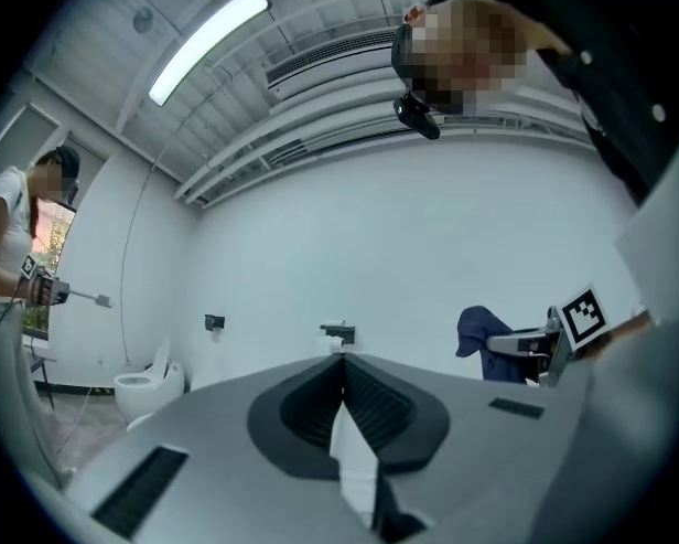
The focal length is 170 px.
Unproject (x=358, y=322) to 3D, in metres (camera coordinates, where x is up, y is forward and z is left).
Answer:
(-0.273, 0.866, -0.103)

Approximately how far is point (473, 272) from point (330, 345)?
2.719 feet

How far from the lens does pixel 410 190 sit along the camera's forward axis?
97.7 cm

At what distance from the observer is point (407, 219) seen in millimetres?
933

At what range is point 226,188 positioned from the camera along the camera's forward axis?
1881mm

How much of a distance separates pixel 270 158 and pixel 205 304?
1.554 metres

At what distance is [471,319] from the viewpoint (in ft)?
0.807

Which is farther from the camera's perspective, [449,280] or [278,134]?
[278,134]

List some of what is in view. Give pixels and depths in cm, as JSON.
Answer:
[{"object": "cloth", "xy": [482, 344], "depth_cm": 20.9}]

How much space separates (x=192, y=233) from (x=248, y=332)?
71.14 inches

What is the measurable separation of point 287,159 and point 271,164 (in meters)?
0.168

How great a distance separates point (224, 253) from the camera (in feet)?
4.731

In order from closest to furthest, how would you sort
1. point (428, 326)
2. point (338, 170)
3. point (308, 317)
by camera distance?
point (428, 326)
point (308, 317)
point (338, 170)

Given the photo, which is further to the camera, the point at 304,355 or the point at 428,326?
the point at 304,355

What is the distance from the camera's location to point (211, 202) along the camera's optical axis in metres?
1.760

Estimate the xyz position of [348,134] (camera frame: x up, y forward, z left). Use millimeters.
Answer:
(1134, 1132, -79)

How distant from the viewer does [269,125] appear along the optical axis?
0.956 m

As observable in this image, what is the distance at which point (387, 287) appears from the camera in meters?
0.868
